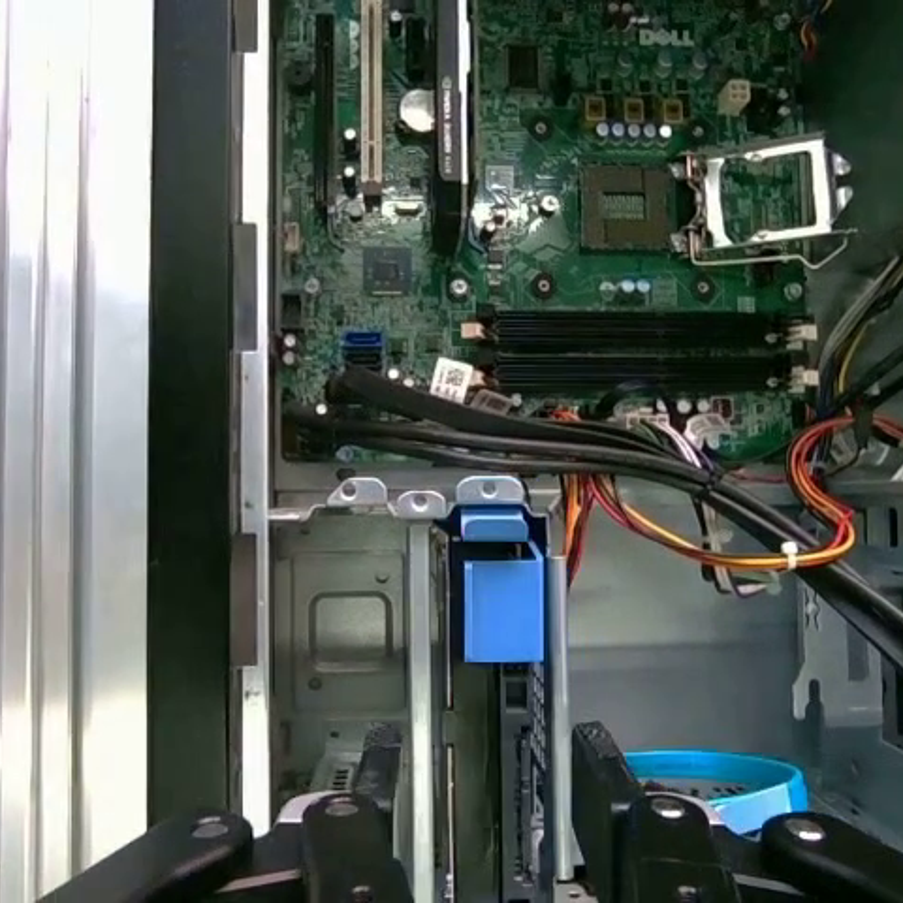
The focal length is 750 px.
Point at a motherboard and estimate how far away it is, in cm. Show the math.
Location: (493, 202)
Opposite edges: (281, 225), (782, 229)
Span in pixels = √((782 - 281)² + (229 - 225)²) = 501 px
Actual span ≈ 23.1 cm
Depth = focal length × actual span / span in pixels = 750 × 23.1 / 501 = 34.6 cm
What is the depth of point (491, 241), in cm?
34.0
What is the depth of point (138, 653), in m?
0.336
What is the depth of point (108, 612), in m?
0.337
